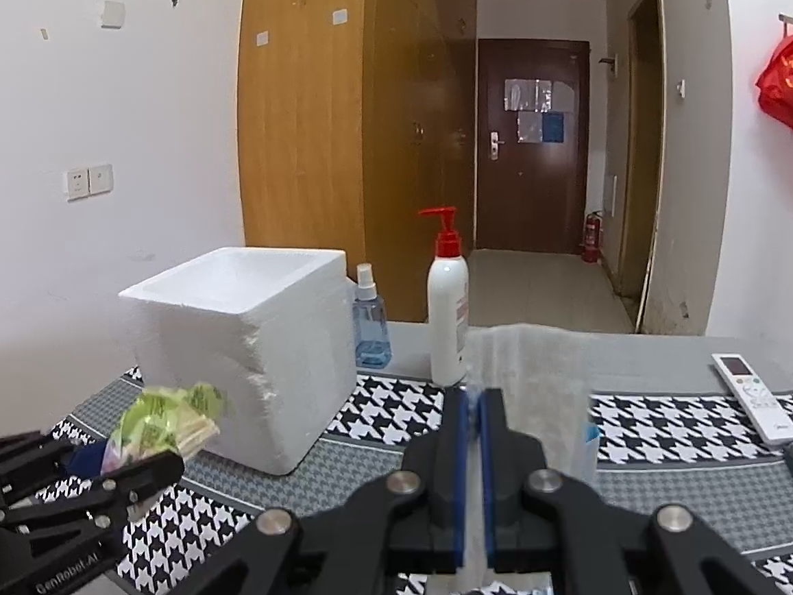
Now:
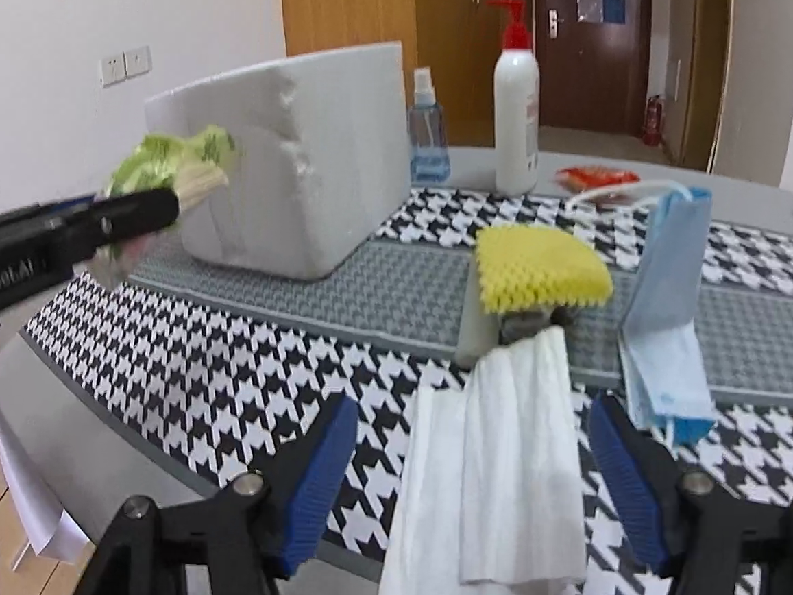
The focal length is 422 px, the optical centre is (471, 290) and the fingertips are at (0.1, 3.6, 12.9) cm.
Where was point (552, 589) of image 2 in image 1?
out of view
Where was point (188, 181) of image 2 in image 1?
[187, 435]
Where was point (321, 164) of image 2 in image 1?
[282, 387]
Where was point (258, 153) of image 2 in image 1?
[230, 381]
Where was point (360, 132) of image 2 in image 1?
[311, 348]
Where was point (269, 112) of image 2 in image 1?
[237, 350]
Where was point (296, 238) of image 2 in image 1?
[265, 447]
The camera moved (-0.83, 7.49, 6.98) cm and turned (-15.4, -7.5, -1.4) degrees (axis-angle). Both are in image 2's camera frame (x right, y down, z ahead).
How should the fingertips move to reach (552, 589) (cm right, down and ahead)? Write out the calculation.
Same point in image 1: out of view, so can't triangulate
Depth by eye ≈ 11.9 cm
Right of the camera ≈ 2.9 cm
Down from the camera ≈ 10.6 cm
Offset = (right, down, depth) − fingertips = (2.9, 10.6, 11.9) − (0.1, 3.6, 12.9) = (2.8, 7.0, -1.0) cm
Would the fingertips close on that exact spot? no
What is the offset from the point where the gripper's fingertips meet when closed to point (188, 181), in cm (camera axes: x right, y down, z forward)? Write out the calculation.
Same point in image 1: (187, 435)
Lens distortion: too large to triangulate
Depth by eye ≈ 15.6 cm
Right of the camera ≈ -12.9 cm
Down from the camera ≈ -5.0 cm
Offset = (right, down, depth) − fingertips = (-12.9, -5.0, 15.6) − (0.1, 3.6, 12.9) = (-13.0, -8.6, 2.7) cm
Would the fingertips close on that exact spot? no
